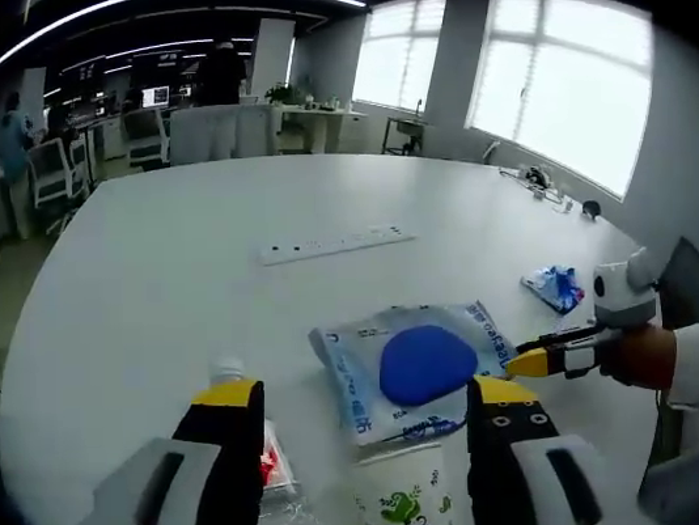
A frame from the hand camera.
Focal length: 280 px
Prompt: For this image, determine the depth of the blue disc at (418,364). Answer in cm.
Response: around 23.7 cm

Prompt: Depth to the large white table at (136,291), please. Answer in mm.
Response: around 290 mm

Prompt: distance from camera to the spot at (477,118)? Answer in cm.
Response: around 236.7 cm

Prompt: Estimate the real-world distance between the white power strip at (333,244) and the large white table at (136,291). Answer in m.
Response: around 0.313 m

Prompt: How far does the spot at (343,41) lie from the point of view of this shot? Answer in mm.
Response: around 3868 mm

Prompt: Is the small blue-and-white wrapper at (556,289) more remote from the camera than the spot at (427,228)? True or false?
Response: false

